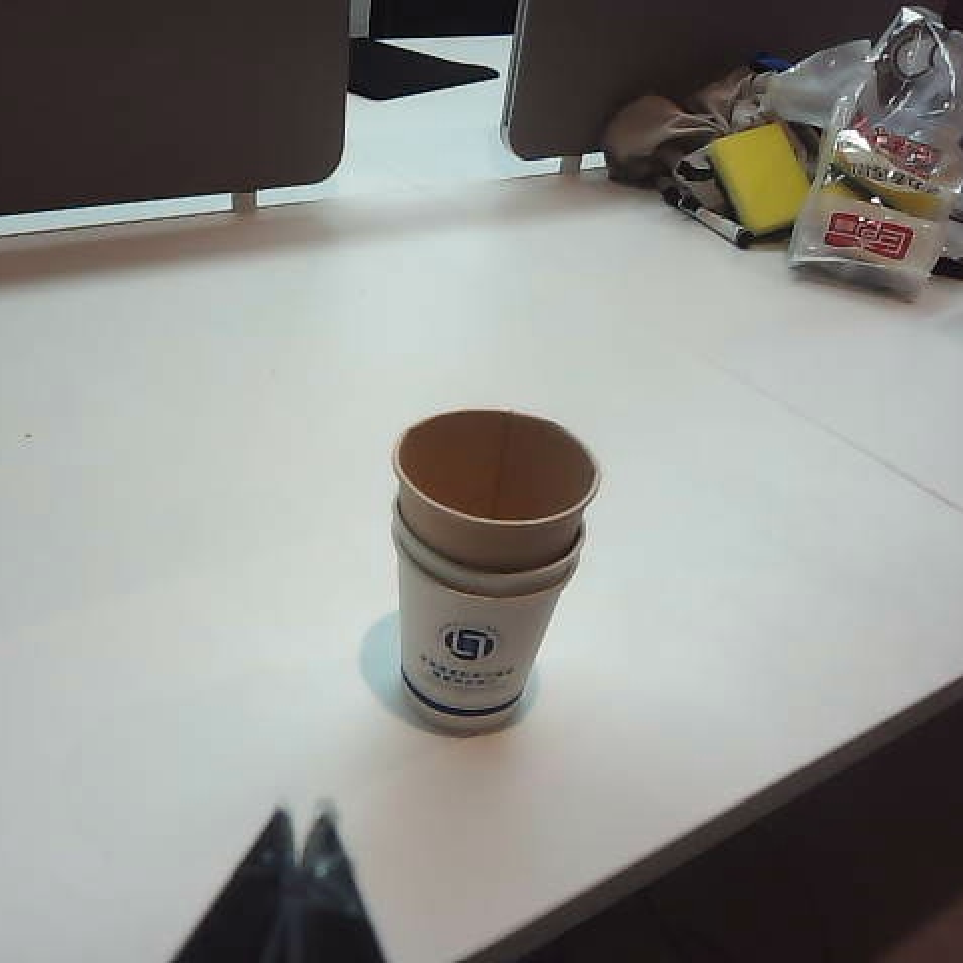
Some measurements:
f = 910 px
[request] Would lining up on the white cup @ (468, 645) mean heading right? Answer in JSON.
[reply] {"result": true}
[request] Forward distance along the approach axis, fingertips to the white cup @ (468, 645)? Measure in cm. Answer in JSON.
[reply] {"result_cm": 20.9}
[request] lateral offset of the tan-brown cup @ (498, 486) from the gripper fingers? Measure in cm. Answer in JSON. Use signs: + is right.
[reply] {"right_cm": 5.2}
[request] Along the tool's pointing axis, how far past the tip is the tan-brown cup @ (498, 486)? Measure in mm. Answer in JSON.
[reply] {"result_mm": 262}
